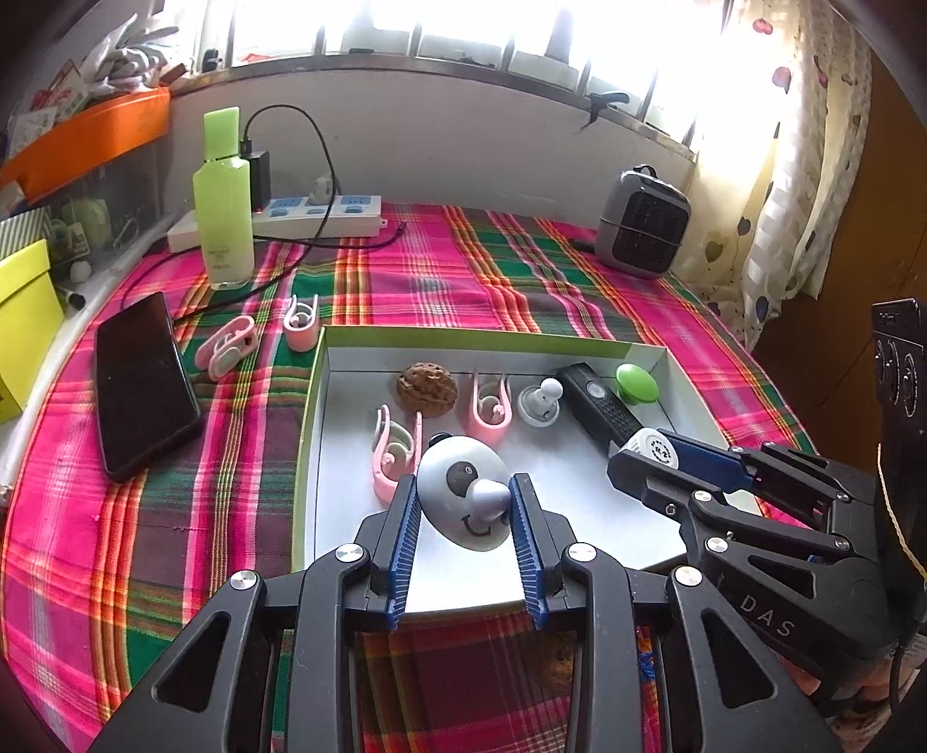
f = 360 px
Trimming one side off the image so that the pink clip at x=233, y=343 stays in, which side goes, the right or left? right
If the image were mirrored left to right before planning, on which side, right or left, would the pink clip appear? right
Which is safer from a crop that removes the bottom part of the photo, the pink clip or the white panda toy? the pink clip
If the robot visits the tall green bottle at x=223, y=181 first and then the white panda toy, which way does it travel between them, right or left? right
Would light from a torch held at the white panda toy have to travel right or left across the picture to reach the tall green bottle at x=223, y=181? left
A helper must lay a rope straight from the camera to one object. Which requires the longest rope, the white panda toy or the tall green bottle at x=223, y=181? the tall green bottle
